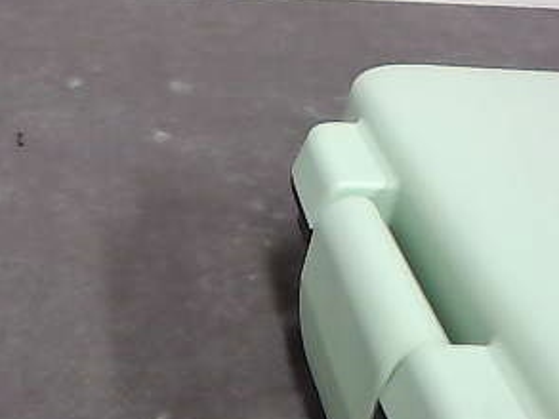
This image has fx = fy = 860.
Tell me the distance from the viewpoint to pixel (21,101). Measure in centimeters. 48.6 cm
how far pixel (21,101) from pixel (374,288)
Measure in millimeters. 311 mm
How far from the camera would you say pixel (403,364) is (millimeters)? 216 mm
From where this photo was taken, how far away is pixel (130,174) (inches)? 16.9 in
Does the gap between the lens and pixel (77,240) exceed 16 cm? yep
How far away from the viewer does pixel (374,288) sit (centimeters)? 24.1 cm
